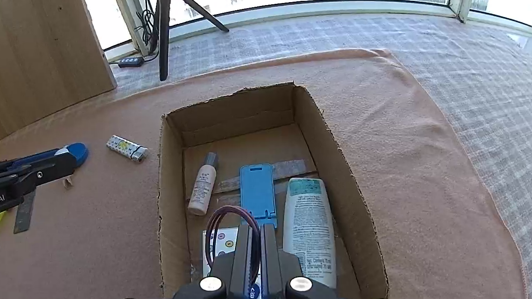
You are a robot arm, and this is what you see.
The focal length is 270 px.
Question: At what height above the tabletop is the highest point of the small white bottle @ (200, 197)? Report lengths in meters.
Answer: 0.028

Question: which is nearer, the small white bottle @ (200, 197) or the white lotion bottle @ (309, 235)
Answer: white lotion bottle

